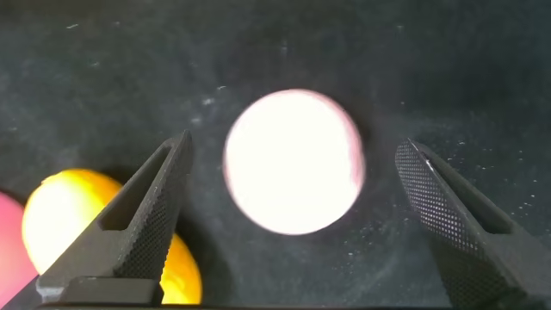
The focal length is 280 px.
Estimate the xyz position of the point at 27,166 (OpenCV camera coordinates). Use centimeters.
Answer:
(-15.0, 0.5, 16.8)

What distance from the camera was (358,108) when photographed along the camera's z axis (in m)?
0.145

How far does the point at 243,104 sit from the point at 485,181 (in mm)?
143

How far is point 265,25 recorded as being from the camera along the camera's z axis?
0.132 meters

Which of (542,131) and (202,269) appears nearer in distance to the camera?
(542,131)

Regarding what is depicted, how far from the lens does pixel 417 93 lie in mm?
140

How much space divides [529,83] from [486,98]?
0.064 ft

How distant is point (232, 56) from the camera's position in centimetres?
13.8

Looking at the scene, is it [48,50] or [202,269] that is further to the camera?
[202,269]

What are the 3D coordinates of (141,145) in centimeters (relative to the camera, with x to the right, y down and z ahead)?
(-7.5, -0.7, 15.9)

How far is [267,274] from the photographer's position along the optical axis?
0.189m

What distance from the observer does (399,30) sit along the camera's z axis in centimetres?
13.0

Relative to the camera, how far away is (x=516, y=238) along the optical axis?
0.076 meters

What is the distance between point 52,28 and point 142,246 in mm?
129

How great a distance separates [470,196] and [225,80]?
0.115 meters

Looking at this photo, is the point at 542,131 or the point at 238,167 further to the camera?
the point at 542,131

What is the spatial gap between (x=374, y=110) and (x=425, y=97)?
0.026 meters

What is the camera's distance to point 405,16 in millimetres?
127

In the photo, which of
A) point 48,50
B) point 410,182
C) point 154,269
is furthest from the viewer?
point 48,50

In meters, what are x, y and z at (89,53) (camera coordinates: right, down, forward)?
(-0.094, -0.053, 0.141)

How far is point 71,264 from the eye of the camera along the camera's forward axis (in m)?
0.069

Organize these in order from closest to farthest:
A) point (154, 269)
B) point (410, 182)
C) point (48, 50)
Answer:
point (154, 269)
point (410, 182)
point (48, 50)

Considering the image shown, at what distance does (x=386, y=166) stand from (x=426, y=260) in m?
0.073
